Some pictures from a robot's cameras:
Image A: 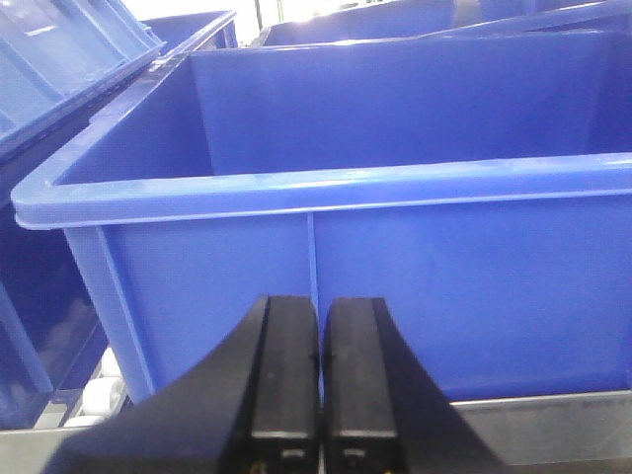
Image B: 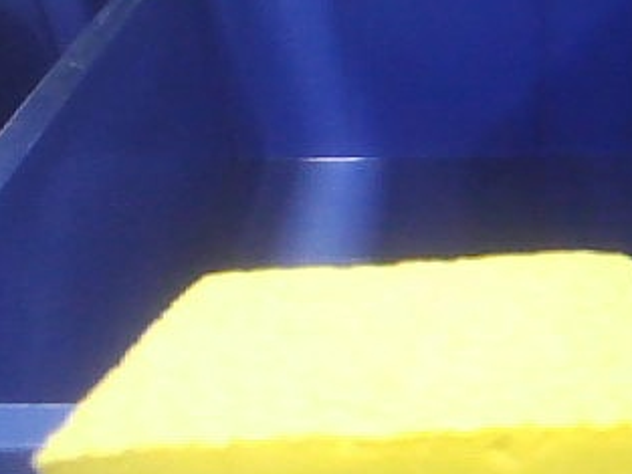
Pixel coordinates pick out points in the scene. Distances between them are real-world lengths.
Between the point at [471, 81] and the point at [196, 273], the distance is 23.7 cm.
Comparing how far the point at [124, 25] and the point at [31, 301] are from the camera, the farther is the point at [124, 25].
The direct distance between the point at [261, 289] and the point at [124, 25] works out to 46.9 cm.
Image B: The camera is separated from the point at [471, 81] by 70.2 cm.
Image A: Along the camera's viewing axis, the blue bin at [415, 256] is 25.2 cm out.
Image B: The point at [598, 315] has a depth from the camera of 8.8 cm.
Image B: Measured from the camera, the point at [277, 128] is 73.8 cm away.
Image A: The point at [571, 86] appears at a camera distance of 53.7 cm.
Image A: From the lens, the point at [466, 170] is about 22.2 cm away.
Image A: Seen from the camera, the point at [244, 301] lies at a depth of 26.4 cm.
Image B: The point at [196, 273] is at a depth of 63.2 cm.
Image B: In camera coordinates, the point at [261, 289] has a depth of 10.2 cm.
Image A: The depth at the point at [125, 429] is 6.7 cm.
